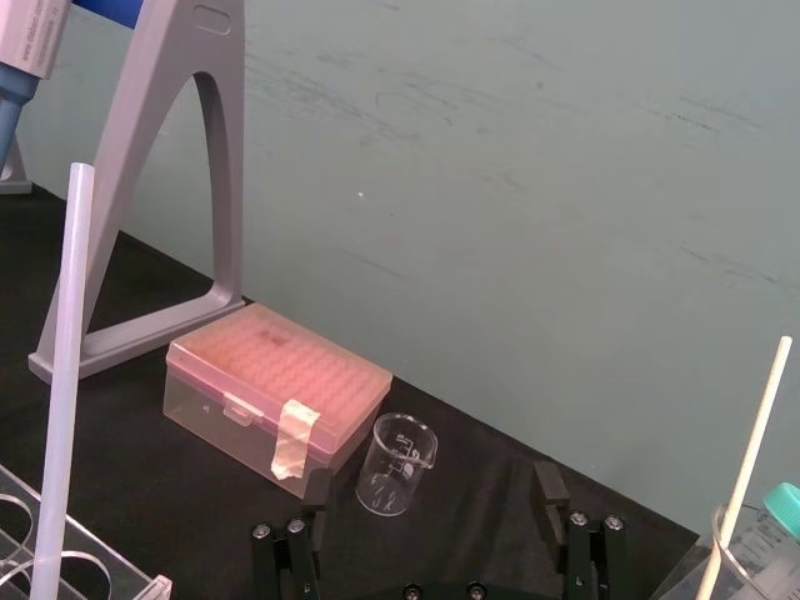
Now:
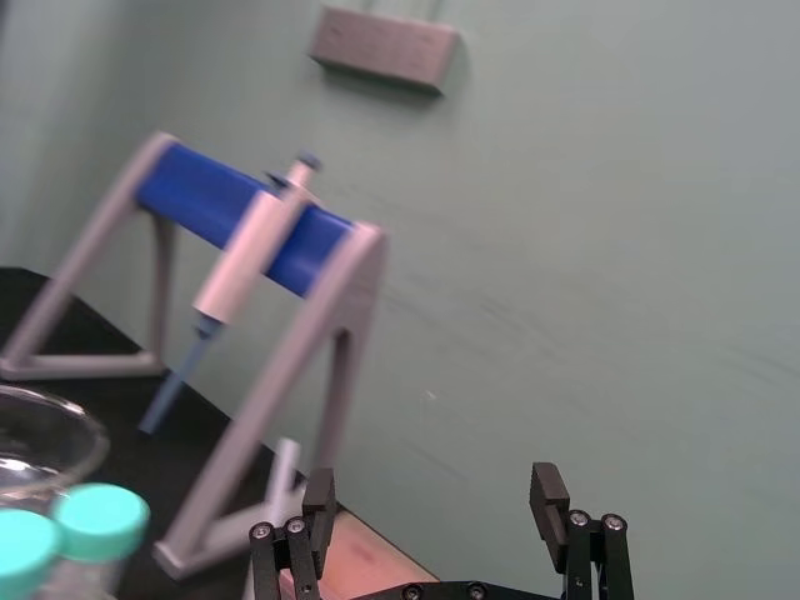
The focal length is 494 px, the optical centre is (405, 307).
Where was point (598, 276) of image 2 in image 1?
[538, 31]
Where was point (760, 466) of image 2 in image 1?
[699, 229]
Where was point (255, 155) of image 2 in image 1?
out of view
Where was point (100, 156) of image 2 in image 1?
out of view
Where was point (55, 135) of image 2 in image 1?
out of view
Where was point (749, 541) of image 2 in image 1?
[680, 303]
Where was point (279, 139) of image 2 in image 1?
out of view
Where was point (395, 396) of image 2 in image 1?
[324, 203]
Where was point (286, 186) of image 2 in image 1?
out of view
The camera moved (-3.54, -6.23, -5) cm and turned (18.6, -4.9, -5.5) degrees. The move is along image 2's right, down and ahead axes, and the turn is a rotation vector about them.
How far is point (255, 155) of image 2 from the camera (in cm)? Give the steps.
In image 1: out of view, so can't triangulate
Depth by eye ≈ 92.1 cm
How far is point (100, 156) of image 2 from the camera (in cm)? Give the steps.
In image 1: out of view, so can't triangulate
Depth by eye ≈ 114.2 cm
